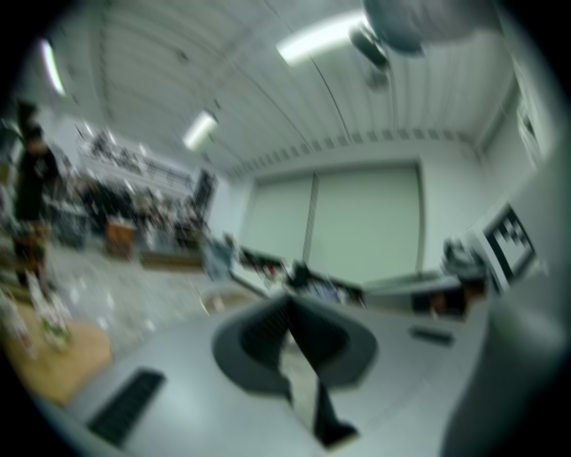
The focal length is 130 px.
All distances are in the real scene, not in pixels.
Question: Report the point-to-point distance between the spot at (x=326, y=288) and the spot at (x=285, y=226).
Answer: 1.40 m

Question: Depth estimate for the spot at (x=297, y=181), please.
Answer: 2.70 m

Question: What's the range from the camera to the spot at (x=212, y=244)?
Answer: 2.78 m

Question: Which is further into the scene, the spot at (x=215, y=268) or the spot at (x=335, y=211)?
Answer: the spot at (x=215, y=268)

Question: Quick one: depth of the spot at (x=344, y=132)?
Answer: 1.70 m

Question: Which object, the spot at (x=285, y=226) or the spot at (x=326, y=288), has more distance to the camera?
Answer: the spot at (x=285, y=226)

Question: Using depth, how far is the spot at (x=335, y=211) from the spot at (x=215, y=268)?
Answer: 2.72 m

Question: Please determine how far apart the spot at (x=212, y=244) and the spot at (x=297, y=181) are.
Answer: 2.30 m

